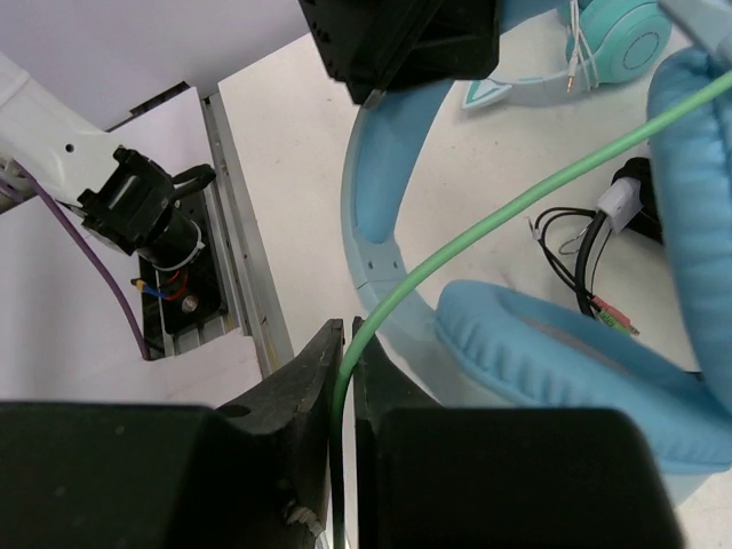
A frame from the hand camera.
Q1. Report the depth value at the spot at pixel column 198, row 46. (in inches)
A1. 24.9

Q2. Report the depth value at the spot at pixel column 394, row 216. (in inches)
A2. 8.8

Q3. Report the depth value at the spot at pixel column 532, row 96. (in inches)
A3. 17.4

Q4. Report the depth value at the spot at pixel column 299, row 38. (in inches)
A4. 26.4

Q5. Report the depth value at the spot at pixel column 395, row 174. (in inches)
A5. 8.3

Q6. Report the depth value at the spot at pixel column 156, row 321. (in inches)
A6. 18.8

